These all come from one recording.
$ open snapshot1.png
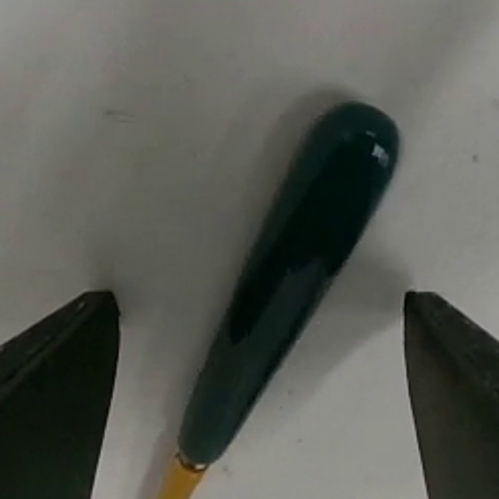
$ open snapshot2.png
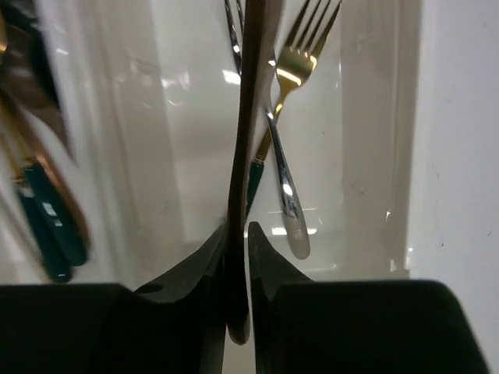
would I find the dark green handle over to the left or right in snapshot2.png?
Left.
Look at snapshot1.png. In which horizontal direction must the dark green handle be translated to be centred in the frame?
Left.
